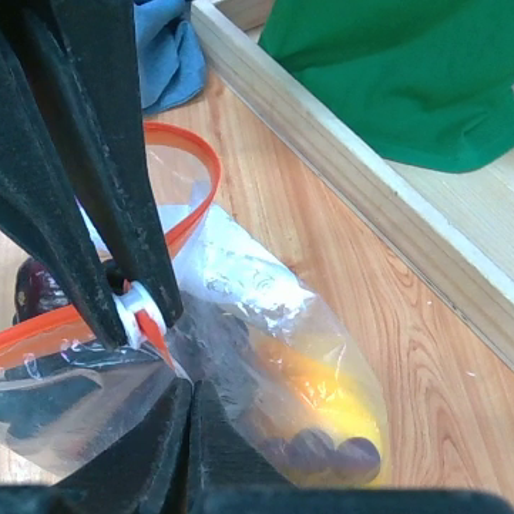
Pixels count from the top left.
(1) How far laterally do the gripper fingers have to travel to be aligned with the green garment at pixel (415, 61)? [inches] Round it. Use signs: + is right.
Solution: 7
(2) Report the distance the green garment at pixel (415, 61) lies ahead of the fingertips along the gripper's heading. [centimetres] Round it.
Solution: 40
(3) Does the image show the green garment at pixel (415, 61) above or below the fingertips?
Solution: above
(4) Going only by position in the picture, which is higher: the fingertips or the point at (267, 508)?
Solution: the fingertips
